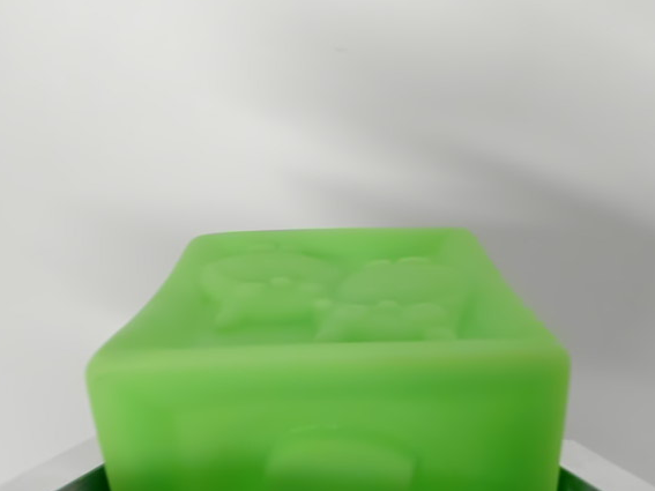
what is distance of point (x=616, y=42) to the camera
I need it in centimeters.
18.7 cm.
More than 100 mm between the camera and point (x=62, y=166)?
Yes.
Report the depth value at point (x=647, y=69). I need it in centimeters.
18.9 cm.
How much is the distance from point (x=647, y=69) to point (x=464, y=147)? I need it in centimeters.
6.3 cm.
